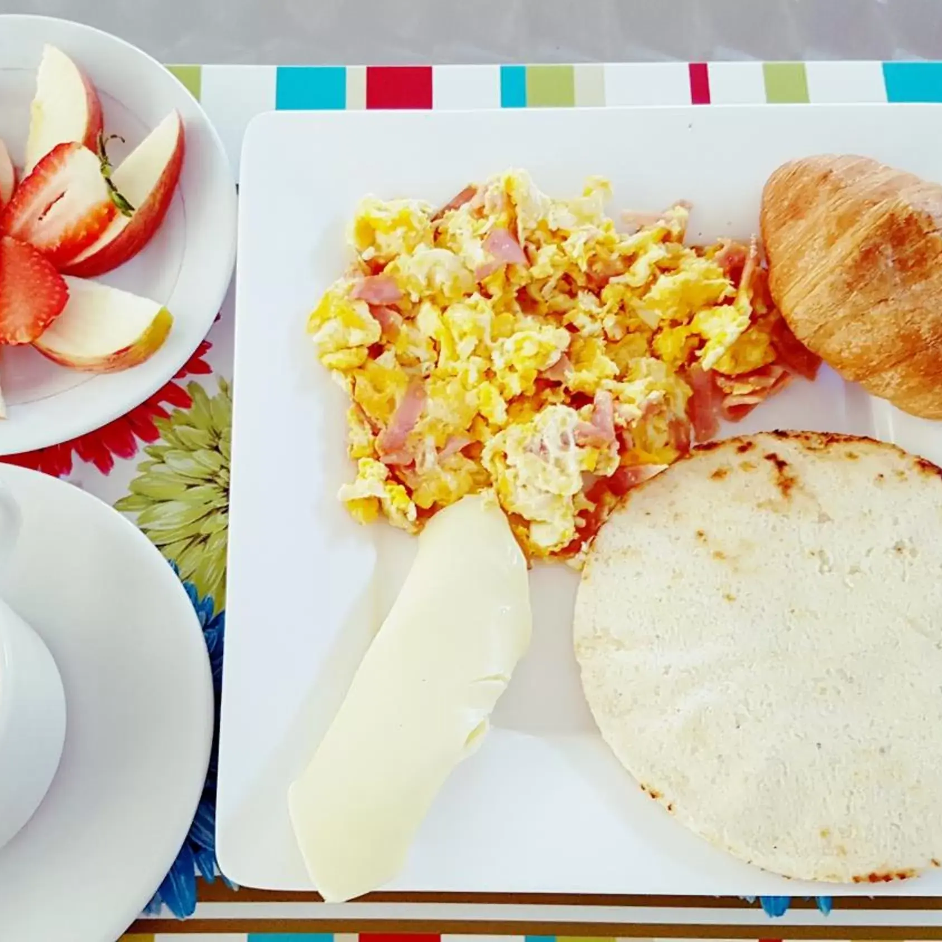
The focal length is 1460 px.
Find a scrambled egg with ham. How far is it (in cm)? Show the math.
Position in the image: (539, 352)
Endpoints: (333, 372), (785, 332)
Apparent span = √((785 - 333)² + (372 - 332)²) = 454 px
Actual span ≈ 13.6 cm
Depth = focal length × actual span / apparent span = 1460 × 13.6 / 454 = 43.7 cm
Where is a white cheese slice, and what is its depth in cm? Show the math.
Position in the image: (413, 700)
Endpoints: (323, 894), (504, 515)
Apparent span = √((504 - 323)² + (894 - 515)²) = 420 px
Actual span ≈ 11.4 cm
Depth = focal length × actual span / apparent span = 1460 × 11.4 / 420 = 39.6 cm
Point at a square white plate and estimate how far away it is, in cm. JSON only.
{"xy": [546, 715], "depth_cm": 41.5}
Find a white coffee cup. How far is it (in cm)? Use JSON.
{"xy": [1, 738], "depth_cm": 34.6}
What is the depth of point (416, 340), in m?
0.442
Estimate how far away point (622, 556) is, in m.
0.416
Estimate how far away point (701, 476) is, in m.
0.424
